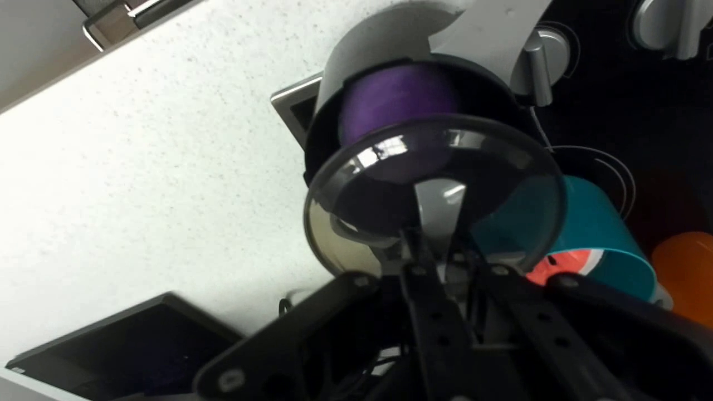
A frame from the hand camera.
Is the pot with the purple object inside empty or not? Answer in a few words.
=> not empty
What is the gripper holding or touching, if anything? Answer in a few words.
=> a clear pot lid
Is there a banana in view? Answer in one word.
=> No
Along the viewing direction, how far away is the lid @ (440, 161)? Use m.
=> 0.158
